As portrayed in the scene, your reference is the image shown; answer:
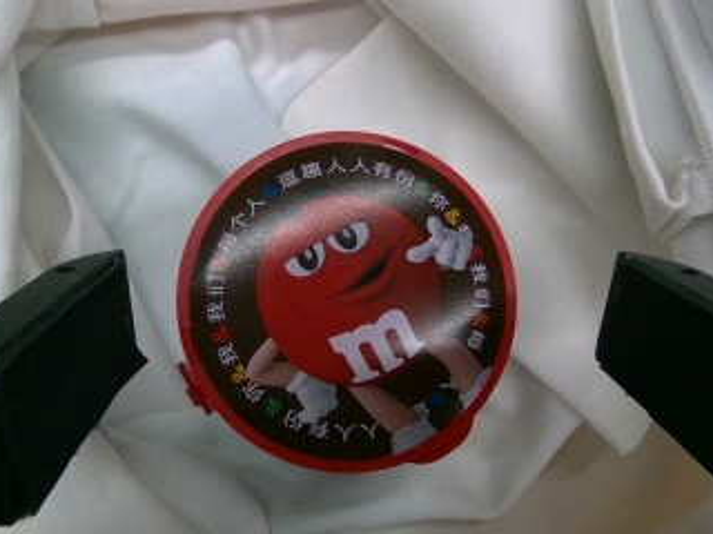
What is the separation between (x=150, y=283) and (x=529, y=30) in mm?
142

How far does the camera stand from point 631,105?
0.408 feet

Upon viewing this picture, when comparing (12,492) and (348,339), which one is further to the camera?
(348,339)

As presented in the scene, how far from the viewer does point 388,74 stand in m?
0.17

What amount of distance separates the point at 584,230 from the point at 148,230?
5.80 inches

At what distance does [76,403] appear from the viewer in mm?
71

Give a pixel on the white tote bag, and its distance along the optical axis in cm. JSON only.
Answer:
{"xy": [141, 123], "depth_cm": 15.9}

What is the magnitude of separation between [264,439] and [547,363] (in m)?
0.09

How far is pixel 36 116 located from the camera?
0.16 meters

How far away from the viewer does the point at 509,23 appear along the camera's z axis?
0.468 ft

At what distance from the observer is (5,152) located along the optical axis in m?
0.12

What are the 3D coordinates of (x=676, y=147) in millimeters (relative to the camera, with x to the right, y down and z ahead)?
(76, -28, 117)

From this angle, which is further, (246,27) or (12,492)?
(246,27)

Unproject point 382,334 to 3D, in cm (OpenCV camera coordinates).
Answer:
(0.5, 1.2, 8.8)

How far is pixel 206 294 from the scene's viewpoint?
0.284 feet

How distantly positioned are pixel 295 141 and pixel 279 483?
0.284 ft

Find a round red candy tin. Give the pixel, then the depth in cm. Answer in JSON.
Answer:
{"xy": [346, 301], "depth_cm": 8.8}

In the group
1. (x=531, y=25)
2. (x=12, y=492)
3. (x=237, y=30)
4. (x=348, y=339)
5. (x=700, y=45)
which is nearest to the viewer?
(x=12, y=492)

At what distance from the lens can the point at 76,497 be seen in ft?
0.31
